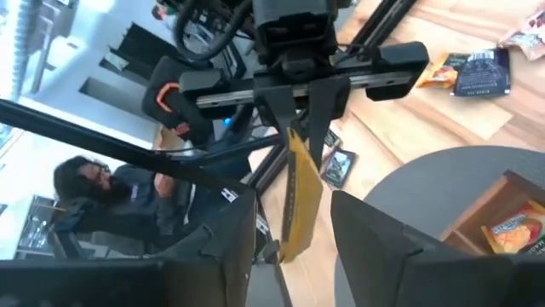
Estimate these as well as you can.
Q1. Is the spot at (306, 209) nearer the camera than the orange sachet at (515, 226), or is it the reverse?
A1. the spot at (306, 209)

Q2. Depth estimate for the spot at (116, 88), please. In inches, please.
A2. 185.6 inches

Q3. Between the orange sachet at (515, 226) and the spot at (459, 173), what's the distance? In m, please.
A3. 0.109 metres

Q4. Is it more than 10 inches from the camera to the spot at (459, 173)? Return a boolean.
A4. true

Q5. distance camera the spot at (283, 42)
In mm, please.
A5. 202 millimetres

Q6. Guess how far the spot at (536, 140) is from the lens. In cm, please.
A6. 31.6 centimetres

